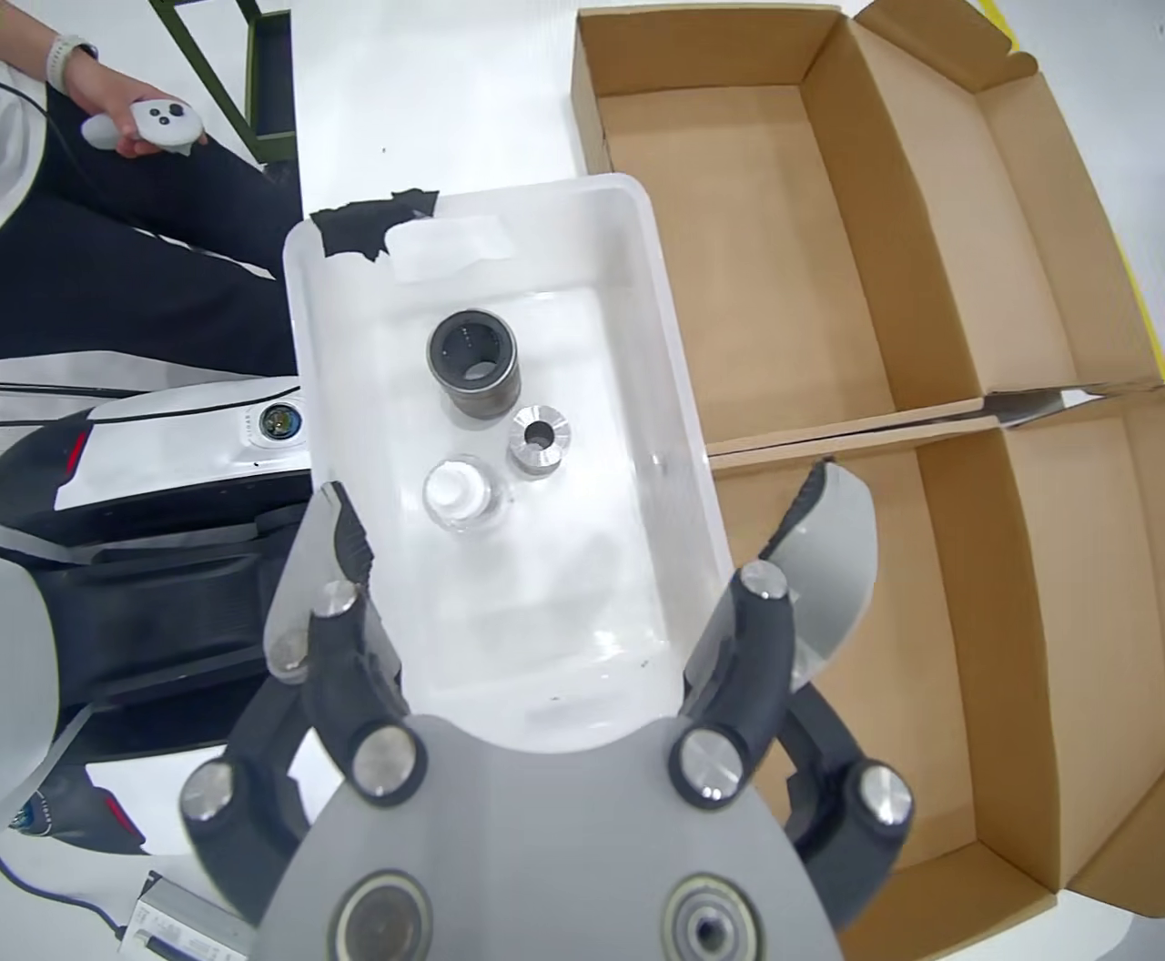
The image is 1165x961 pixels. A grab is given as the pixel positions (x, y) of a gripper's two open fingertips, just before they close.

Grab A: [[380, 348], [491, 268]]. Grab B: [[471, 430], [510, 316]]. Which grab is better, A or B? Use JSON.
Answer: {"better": "B", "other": "misses"}

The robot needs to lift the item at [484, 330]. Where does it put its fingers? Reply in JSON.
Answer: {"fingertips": [[426, 390], [532, 345]]}

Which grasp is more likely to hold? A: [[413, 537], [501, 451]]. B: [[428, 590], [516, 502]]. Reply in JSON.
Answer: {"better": "A", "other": "slips"}

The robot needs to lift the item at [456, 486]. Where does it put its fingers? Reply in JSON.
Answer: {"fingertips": [[444, 544], [472, 442]]}

